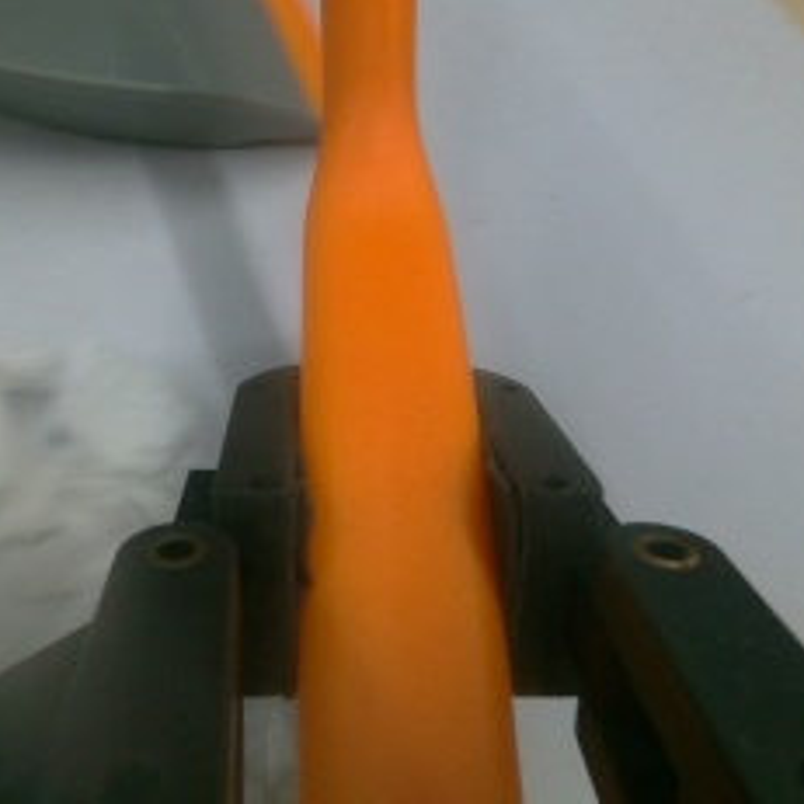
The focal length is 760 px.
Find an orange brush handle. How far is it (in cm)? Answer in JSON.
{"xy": [388, 492], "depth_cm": 8.3}
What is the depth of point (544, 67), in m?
0.241
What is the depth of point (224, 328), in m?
0.177
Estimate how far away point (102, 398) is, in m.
0.164
